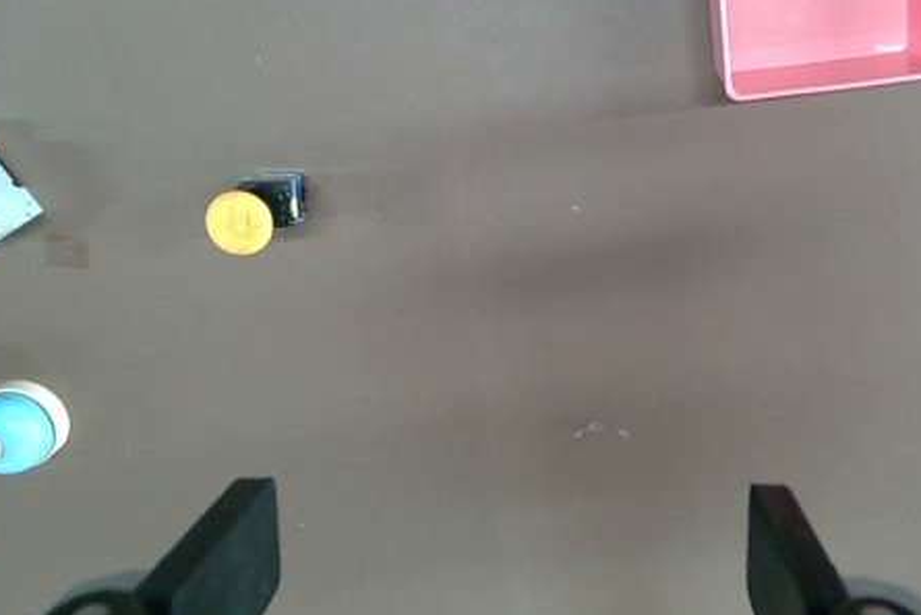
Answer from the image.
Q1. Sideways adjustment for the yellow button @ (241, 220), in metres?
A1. Relative to the jaws, the side-to-side position of the yellow button @ (241, 220) is 0.182 metres left.

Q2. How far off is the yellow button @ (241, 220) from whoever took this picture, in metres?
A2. In this image, the depth of the yellow button @ (241, 220) is roughly 0.468 metres.

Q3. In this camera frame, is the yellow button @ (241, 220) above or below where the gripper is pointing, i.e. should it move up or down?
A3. Pointing the TCP at the yellow button @ (241, 220) means moving it in the image up.

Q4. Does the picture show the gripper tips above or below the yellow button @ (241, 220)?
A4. In the picture, the gripper tips are below the yellow button @ (241, 220).

